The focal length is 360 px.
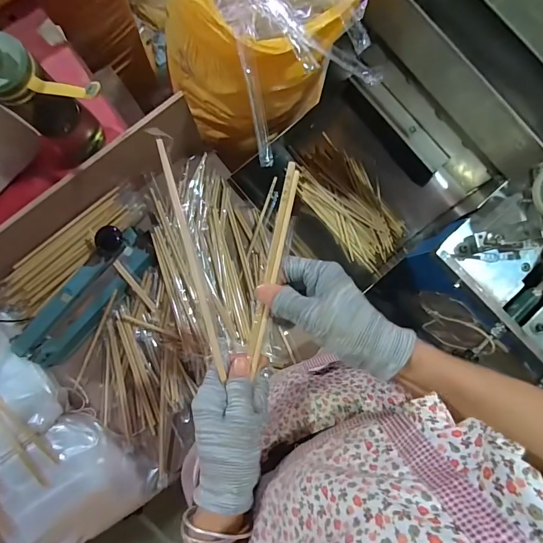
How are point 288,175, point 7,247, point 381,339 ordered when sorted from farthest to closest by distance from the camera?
1. point 7,247
2. point 288,175
3. point 381,339

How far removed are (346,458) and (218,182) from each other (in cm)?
60.2

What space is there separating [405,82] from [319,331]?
53.4 cm

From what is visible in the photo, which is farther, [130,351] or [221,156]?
[221,156]

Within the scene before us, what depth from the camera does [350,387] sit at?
0.37m

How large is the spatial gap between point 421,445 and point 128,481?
66.7 centimetres

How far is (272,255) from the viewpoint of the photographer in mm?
320

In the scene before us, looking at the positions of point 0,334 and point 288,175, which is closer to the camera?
point 288,175

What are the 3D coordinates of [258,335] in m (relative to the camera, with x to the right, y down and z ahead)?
(-0.012, 0.058, 0.327)

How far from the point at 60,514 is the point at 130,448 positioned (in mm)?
154

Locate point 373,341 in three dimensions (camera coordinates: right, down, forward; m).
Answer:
(0.080, 0.055, 0.282)

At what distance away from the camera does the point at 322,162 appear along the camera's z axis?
84.2 cm

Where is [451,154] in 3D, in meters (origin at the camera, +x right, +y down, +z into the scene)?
(0.318, -0.206, 0.636)

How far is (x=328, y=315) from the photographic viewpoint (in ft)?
0.95

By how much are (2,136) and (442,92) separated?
69.1 centimetres

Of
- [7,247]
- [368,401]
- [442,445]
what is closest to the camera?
[442,445]

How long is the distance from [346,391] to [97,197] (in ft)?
1.84

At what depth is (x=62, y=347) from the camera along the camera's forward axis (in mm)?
676

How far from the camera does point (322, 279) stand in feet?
1.02

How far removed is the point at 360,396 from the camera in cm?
35.8

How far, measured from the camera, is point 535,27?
51.09 inches

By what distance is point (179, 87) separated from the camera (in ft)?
2.41

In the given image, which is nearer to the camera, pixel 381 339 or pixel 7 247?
pixel 381 339
